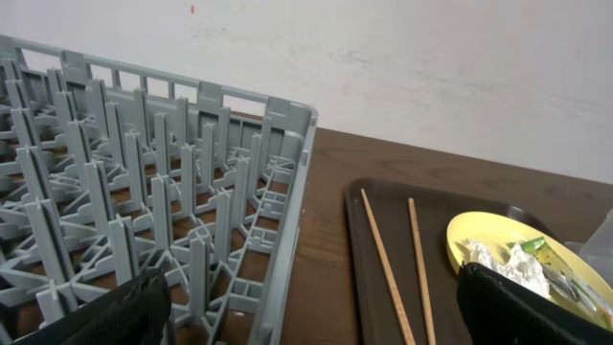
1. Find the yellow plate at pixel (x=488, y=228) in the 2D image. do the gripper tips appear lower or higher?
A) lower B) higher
A
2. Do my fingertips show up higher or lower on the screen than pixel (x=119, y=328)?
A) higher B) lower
A
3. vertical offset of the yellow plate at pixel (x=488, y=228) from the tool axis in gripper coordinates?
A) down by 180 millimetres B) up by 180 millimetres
A
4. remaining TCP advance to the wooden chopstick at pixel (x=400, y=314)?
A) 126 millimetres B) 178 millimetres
A
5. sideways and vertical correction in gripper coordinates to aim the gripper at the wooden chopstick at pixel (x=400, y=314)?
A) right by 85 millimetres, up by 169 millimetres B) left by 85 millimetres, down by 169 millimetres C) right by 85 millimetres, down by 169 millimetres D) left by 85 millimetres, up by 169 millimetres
C
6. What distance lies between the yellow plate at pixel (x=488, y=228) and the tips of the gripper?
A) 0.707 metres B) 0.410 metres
B
